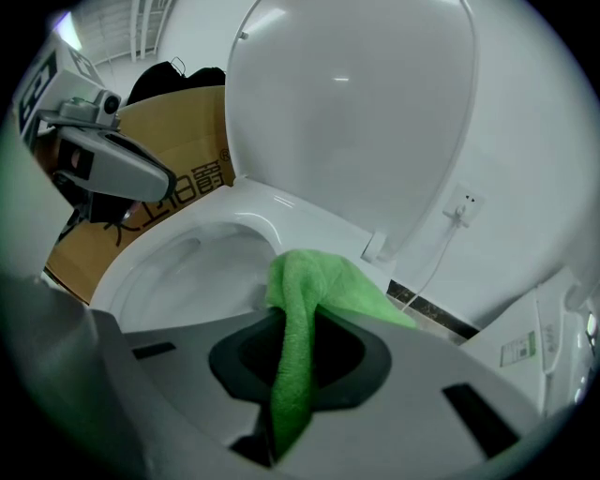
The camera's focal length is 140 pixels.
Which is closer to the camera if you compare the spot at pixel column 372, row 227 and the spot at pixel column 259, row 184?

spot at pixel column 372, row 227

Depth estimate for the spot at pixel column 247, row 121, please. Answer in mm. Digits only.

194

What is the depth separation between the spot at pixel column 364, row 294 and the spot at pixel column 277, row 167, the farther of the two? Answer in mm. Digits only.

102

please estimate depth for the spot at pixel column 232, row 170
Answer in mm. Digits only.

371

